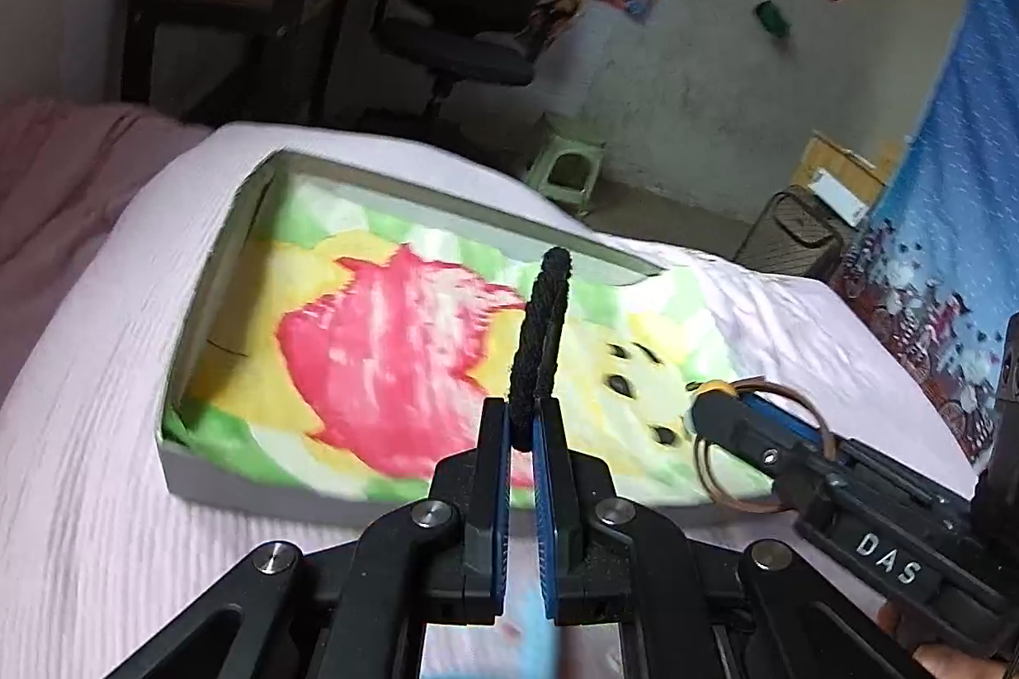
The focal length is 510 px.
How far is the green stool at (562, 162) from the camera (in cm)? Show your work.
True size ≈ 24.8 cm
Opposite edges: (536, 155), (599, 173)
Size in pixels = sqrt((599 - 536)^2 + (173 - 155)^2) = 66 px
Distance from the camera = focal length * true size / size in pixels = 510 * 24.8 / 66 = 191.6 cm
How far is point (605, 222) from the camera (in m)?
2.013
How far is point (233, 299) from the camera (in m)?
0.231
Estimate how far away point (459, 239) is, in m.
0.383
